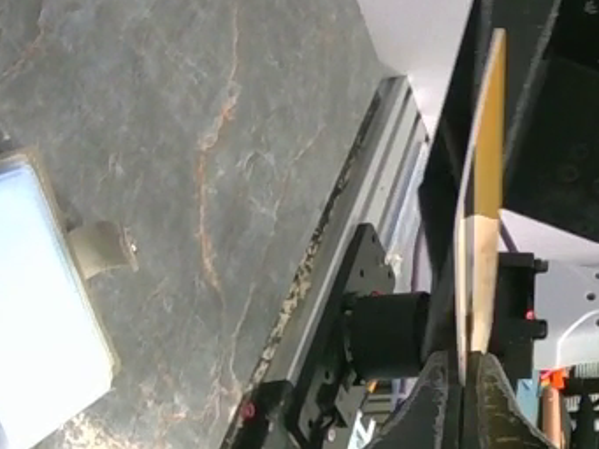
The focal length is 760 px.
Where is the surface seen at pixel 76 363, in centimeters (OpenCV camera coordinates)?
(-8.7, 5.7, 33.0)

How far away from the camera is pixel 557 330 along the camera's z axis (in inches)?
18.07

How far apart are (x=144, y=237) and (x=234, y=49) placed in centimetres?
15.2

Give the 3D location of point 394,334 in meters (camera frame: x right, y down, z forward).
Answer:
(0.067, 0.076, 0.527)

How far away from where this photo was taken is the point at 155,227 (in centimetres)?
40.5

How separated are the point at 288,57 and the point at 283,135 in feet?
0.201

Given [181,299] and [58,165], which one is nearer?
[58,165]

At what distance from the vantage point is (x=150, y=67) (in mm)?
417

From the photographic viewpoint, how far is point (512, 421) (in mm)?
99

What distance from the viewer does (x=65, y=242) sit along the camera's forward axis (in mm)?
332

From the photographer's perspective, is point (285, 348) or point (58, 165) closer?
point (58, 165)

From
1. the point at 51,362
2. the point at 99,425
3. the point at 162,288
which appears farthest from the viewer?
the point at 162,288

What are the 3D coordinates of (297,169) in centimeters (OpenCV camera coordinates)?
(0.1, -3.8, 54.3)

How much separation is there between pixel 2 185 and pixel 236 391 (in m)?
0.189

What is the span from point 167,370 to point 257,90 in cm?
19.8

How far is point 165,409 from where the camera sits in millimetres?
391

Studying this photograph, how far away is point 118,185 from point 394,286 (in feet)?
1.114

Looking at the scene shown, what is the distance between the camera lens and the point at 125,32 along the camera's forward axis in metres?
0.404

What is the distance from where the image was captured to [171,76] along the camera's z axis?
1.415ft

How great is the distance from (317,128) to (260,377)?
0.640 feet

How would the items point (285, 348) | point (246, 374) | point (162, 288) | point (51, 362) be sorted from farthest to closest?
point (285, 348)
point (246, 374)
point (162, 288)
point (51, 362)

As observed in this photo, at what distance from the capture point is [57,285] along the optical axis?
32.6 cm

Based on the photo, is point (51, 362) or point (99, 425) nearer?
point (51, 362)
